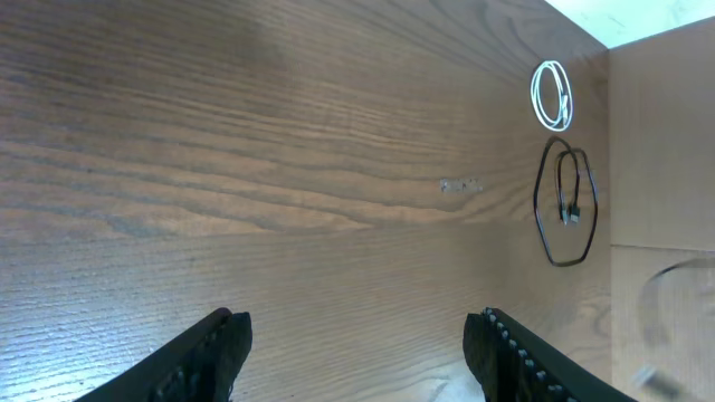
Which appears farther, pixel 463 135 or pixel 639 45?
pixel 639 45

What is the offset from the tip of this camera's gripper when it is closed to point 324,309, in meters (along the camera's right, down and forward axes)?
(-0.030, 0.060, 0.217)

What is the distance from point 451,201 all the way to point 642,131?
0.548 m

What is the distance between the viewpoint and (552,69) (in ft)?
1.923

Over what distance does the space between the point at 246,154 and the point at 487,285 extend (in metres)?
0.346

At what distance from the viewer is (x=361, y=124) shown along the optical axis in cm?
33.9

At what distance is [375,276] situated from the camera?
0.349 metres

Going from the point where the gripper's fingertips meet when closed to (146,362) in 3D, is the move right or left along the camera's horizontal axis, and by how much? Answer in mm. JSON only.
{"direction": "left", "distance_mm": 38}

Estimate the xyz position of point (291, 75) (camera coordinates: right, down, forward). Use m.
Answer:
(-0.056, -0.103, 0.295)

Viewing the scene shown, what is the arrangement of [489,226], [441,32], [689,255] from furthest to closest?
[689,255]
[489,226]
[441,32]

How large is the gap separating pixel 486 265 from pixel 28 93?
45.7cm

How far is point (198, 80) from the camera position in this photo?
0.250 m

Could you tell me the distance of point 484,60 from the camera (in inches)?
18.39

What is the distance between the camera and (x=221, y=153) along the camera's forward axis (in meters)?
0.260

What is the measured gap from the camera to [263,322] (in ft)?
0.911

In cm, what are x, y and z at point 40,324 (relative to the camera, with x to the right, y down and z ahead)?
(-17.6, 6.8, 19.8)

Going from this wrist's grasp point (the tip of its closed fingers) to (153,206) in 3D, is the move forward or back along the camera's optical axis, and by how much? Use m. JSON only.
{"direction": "forward", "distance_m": 0.137}

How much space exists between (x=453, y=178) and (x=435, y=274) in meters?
0.113

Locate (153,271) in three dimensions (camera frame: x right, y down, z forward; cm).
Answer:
(-13.3, 4.5, 23.2)

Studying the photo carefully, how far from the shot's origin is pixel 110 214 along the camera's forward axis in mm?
218

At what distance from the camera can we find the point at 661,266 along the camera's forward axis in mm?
681

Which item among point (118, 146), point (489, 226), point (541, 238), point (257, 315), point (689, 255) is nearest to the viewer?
point (118, 146)

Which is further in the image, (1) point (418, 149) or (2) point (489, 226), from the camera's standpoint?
(2) point (489, 226)

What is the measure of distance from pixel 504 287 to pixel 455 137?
21.8 centimetres

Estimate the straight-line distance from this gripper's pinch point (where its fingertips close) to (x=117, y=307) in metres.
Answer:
0.196

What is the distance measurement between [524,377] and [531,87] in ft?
1.835
